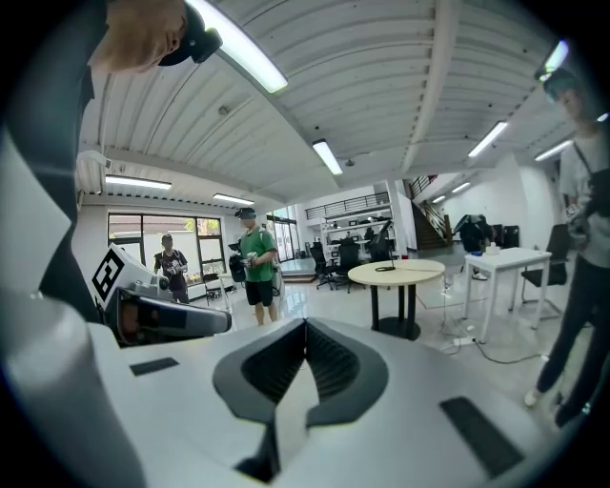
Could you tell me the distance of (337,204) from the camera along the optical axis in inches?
239.13

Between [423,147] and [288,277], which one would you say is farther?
[288,277]

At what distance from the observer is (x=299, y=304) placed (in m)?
2.71

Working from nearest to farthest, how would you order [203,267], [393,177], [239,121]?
[239,121] → [393,177] → [203,267]

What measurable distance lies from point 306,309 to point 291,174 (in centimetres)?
300.9

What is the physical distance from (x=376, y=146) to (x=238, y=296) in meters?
4.85

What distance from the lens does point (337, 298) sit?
266.7 centimetres

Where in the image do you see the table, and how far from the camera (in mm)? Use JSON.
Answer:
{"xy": [396, 274], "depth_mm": 1153}

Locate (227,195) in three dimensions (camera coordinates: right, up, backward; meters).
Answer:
(-1.875, 1.229, -3.004)

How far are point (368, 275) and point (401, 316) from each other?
2.852 feet

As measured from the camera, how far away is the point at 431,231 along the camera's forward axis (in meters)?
5.14

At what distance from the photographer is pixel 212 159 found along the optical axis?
203.7 centimetres

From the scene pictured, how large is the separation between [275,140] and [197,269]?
14.173 ft

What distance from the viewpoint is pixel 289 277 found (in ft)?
15.25

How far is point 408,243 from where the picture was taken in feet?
16.67

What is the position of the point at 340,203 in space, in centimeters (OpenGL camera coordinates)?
(148.7, 197.6, -608.9)

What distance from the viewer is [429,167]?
9.687ft

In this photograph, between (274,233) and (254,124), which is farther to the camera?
(274,233)
